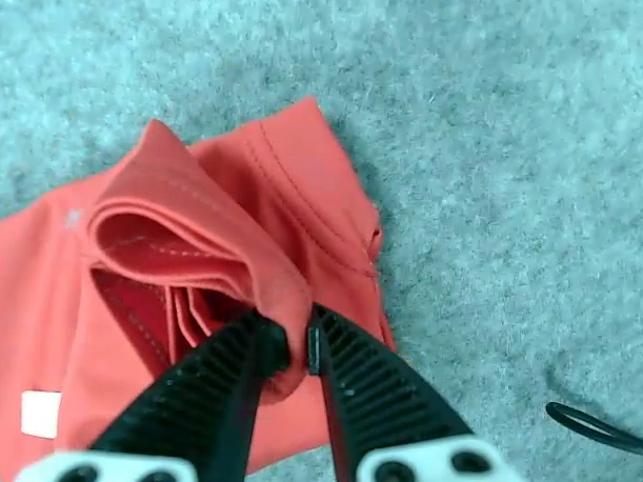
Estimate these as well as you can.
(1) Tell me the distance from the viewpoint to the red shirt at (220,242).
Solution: The camera is 12.3 centimetres from the red shirt at (220,242).
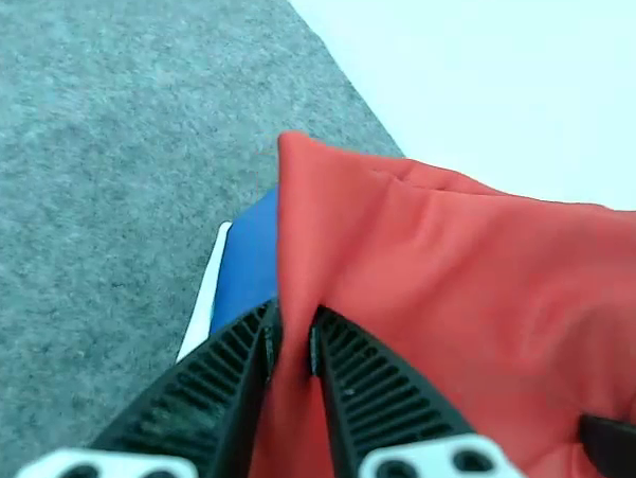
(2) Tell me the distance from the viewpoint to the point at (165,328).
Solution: The camera is 25.5 centimetres from the point at (165,328).
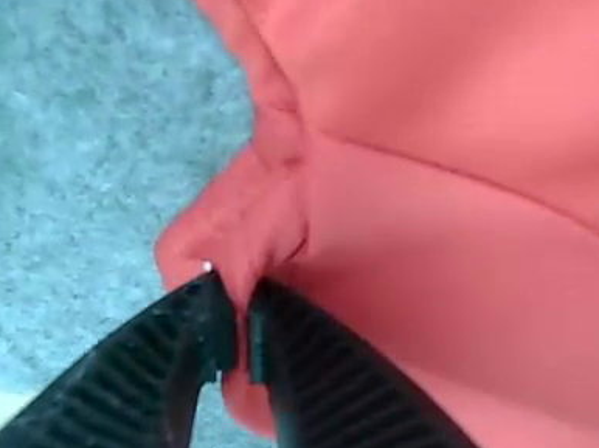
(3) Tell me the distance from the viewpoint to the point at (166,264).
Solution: The camera is 13.5 centimetres from the point at (166,264).
